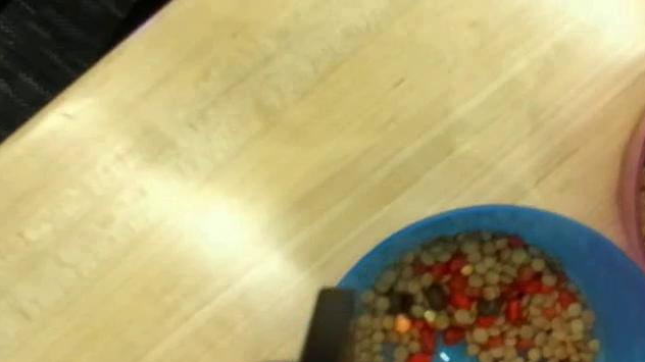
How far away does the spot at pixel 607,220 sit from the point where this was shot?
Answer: ~26.4 centimetres
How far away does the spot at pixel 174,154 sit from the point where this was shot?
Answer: ~26.9 centimetres
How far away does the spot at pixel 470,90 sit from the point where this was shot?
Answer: ~26.4 centimetres
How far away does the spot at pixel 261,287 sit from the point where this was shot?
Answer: ~26.9 centimetres
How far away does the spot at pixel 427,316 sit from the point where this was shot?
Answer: ~25.2 centimetres
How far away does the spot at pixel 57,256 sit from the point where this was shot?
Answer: ~27.2 centimetres
